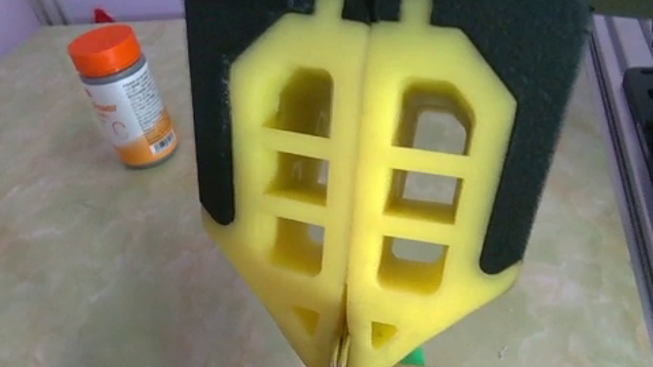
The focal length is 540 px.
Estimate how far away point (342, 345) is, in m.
0.092
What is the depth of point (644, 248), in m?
0.333
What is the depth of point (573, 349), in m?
0.284
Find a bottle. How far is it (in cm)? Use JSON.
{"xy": [108, 57], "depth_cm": 39.9}
